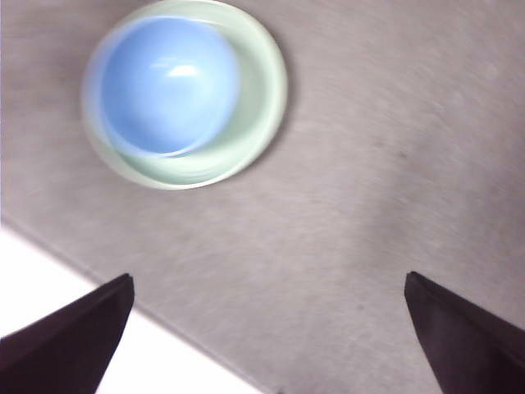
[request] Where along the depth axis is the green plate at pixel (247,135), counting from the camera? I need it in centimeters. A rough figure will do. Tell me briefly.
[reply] Roughly 37 centimetres.
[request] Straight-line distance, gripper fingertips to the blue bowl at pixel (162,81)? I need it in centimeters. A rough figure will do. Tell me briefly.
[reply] My estimate: 32 centimetres.
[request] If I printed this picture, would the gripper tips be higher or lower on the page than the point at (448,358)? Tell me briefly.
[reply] The gripper tips are higher in the picture.
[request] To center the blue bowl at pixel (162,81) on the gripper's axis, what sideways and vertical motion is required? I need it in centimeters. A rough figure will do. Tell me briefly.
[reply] Shift 11 centimetres to the left and 4 centimetres up.
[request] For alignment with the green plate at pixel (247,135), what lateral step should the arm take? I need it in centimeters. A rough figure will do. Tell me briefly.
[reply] Estimate: 2 centimetres to the left.
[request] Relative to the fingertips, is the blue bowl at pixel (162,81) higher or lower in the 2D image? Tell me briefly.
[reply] In the 2D image, the blue bowl at pixel (162,81) appears higher than the fingertips.
